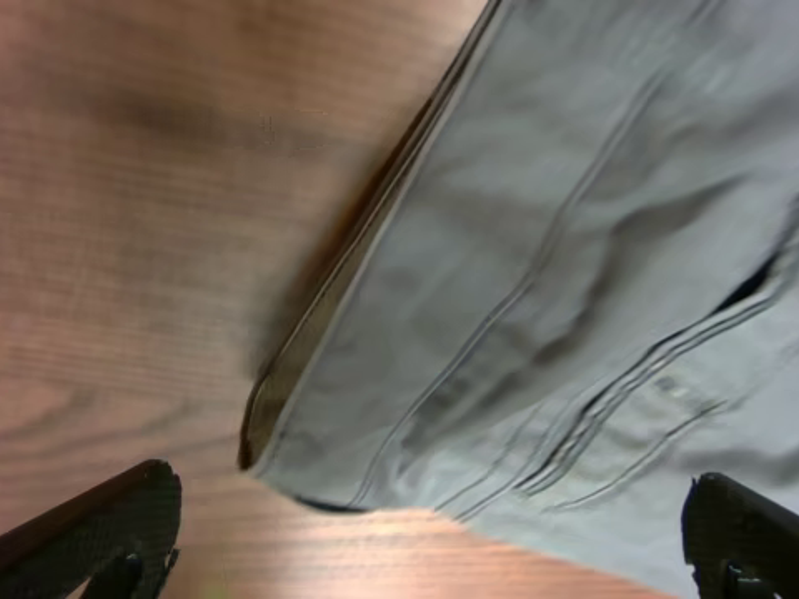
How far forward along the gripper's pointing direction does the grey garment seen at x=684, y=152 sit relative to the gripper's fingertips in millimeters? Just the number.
68
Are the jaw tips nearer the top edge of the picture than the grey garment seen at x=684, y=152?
no
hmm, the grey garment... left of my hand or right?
right
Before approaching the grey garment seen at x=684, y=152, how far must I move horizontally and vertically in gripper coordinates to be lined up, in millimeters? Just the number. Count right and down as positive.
63, -46
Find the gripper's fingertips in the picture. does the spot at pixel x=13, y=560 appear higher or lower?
lower
